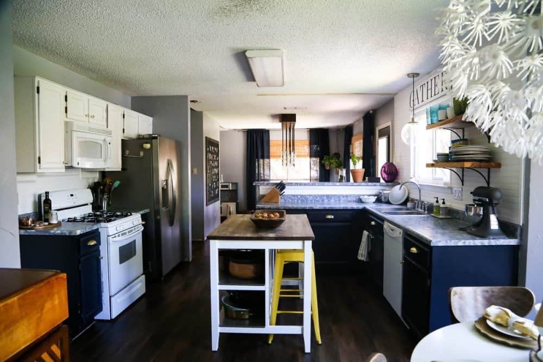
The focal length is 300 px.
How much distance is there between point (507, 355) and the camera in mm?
1036

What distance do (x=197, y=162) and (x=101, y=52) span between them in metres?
2.74

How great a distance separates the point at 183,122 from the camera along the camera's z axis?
4.26 m

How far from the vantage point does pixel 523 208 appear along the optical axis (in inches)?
79.2

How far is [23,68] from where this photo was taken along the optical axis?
2619 millimetres

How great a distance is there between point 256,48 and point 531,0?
2.06 metres

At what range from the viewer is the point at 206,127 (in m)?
5.66

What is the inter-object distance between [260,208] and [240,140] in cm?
490

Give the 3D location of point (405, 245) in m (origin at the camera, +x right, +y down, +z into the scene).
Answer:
(1.11, 0.53, 2.47)

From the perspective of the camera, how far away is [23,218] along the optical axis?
247cm

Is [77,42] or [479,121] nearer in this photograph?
[479,121]

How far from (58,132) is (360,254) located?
3247mm

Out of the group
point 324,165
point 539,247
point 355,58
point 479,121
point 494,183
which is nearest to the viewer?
point 479,121

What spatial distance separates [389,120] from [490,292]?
352 centimetres

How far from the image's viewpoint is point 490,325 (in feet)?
3.82

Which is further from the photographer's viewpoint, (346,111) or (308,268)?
(346,111)

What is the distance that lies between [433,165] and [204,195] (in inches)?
147

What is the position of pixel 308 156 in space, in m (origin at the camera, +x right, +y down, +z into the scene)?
(1.04, -0.70, 8.30)

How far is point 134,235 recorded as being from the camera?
308 centimetres

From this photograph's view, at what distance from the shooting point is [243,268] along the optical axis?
7.45ft

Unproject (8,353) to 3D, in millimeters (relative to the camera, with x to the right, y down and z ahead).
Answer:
(-713, 469, 809)

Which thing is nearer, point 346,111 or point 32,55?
point 32,55

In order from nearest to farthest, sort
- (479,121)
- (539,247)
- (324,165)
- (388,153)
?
(479,121) < (539,247) < (388,153) < (324,165)
